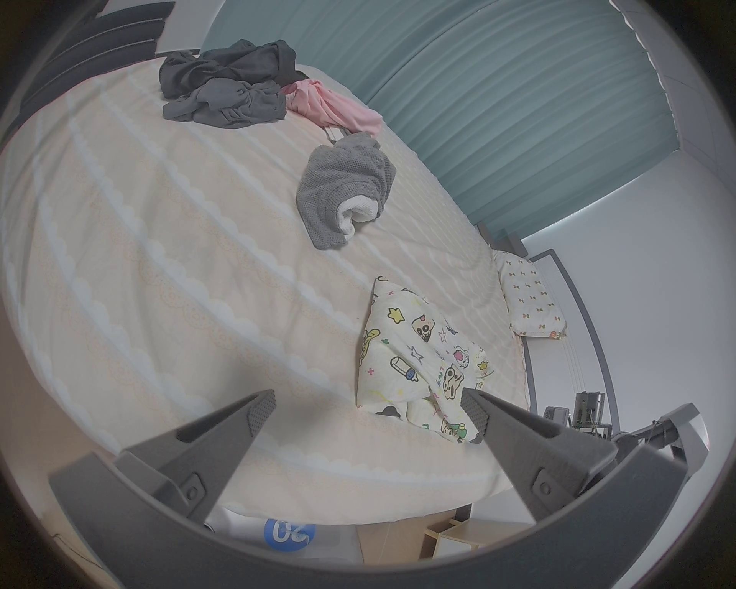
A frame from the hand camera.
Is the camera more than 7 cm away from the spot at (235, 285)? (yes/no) Yes
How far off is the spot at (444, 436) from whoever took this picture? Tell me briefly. About 26.8 cm.
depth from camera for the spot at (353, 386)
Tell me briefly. 21.1 cm or so.
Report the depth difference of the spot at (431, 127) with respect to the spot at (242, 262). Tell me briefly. Looks like 89.1 cm.
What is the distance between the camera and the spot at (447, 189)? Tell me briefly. The camera is 138.9 cm from the spot at (447, 189).
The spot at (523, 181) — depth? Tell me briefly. Looks like 114.7 cm.
